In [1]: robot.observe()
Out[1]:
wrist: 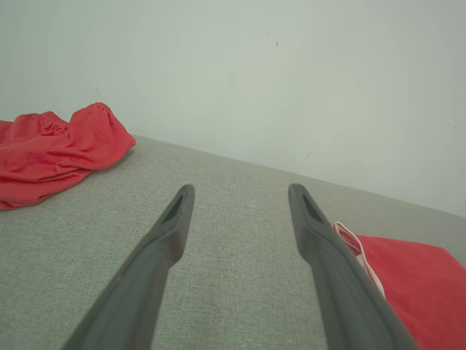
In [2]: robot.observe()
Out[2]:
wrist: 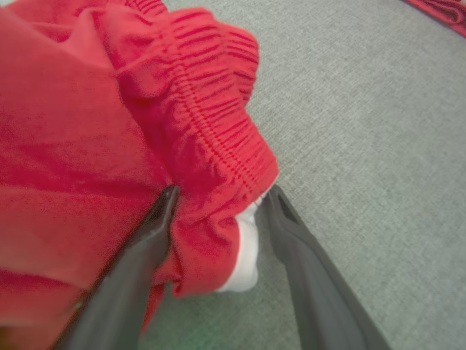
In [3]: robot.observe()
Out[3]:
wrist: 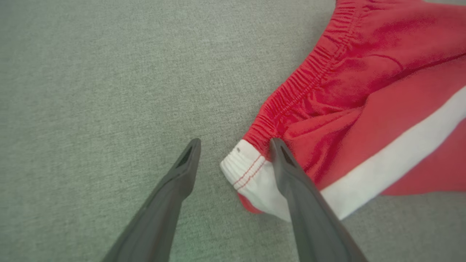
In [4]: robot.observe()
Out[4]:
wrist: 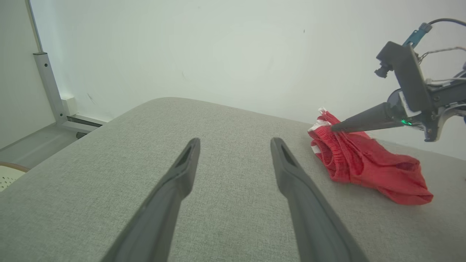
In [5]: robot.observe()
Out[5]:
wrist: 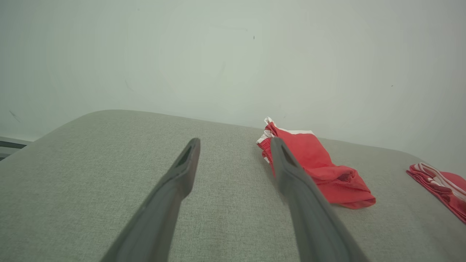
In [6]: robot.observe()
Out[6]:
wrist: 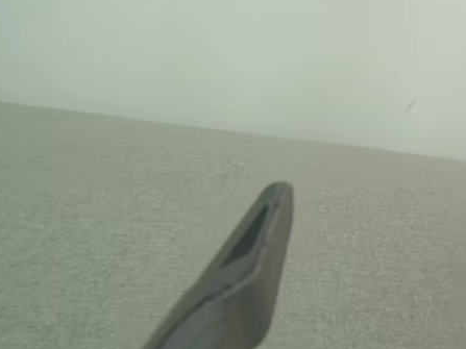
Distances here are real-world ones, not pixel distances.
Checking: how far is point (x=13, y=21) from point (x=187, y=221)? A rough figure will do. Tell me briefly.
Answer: About 416 mm.
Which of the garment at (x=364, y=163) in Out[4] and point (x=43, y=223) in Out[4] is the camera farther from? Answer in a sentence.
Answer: The garment at (x=364, y=163) in Out[4] is further away.
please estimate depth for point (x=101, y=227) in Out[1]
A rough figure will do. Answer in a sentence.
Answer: I'd estimate 238 mm.
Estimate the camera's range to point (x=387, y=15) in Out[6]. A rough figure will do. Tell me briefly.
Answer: About 597 mm.
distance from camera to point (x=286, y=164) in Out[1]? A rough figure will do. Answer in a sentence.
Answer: The depth is 693 mm.
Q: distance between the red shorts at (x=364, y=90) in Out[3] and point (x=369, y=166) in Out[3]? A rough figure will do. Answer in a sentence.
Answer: My estimate is 54 mm.
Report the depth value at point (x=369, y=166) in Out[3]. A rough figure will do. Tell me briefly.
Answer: Around 91 mm.
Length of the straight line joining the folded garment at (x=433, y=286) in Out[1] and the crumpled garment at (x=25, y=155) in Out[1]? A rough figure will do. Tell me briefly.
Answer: About 471 mm.
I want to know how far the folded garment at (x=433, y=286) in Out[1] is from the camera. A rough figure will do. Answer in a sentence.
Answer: It's 230 mm away.
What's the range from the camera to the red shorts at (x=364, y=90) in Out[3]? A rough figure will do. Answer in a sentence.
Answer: Its depth is about 114 mm.
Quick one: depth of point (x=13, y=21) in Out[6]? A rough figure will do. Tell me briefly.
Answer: Roughly 636 mm from the viewpoint.
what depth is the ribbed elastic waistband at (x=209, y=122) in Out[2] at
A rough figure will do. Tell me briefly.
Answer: Looks like 80 mm.
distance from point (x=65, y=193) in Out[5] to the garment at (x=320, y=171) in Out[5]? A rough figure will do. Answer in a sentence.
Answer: It's about 355 mm.
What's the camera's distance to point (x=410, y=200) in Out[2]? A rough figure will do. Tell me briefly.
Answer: 114 mm, roughly.
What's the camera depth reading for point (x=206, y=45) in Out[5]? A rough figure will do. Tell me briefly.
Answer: Approximately 576 mm.
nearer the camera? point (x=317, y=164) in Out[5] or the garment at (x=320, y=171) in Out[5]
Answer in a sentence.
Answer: The garment at (x=320, y=171) in Out[5] is closer.
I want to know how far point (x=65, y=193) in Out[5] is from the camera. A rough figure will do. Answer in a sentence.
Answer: Point (x=65, y=193) in Out[5] sits about 215 mm away.
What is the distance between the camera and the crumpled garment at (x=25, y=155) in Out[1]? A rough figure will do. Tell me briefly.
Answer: Somewhere near 262 mm.
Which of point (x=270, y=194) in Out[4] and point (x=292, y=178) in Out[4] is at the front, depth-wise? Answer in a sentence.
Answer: That's point (x=292, y=178) in Out[4].
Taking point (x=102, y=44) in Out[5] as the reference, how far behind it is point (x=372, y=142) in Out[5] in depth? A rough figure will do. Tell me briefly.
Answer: 201 mm more distance.
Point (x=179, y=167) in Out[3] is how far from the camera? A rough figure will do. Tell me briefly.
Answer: Approximately 84 mm.
